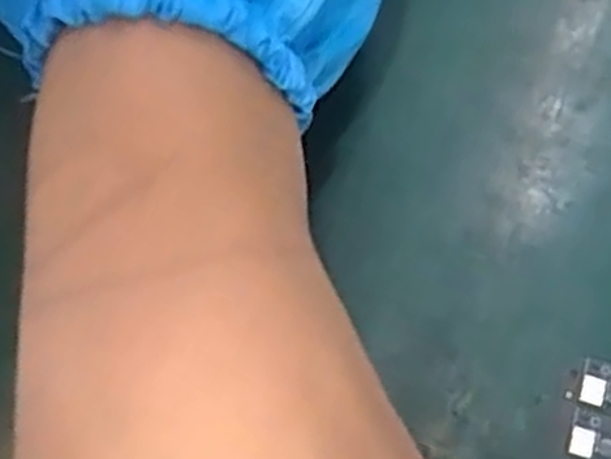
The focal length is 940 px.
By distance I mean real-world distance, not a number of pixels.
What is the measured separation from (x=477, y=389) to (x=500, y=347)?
12 mm

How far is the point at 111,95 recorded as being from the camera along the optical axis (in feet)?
0.56

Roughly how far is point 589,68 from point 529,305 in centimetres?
6.9

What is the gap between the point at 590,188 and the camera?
24.2 cm

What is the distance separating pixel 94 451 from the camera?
15.6 cm

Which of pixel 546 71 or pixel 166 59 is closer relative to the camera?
pixel 166 59

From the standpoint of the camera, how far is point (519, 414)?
0.746ft

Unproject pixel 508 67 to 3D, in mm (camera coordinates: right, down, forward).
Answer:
(58, -46, 258)

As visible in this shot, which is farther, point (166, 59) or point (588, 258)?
point (588, 258)

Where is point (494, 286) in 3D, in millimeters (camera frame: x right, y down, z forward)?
(49, 14, 239)

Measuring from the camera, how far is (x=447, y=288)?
240 mm

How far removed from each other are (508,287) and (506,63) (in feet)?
0.21

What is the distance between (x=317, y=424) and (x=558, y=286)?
103 mm

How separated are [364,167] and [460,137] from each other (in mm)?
28

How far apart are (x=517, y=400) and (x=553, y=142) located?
0.07 m

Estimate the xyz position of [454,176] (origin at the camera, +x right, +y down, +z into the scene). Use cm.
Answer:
(4.1, -1.4, 24.9)

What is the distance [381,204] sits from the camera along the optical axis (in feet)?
0.81

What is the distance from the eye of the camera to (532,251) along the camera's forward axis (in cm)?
24.1

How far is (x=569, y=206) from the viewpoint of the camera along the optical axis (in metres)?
0.24

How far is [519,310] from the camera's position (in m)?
0.24
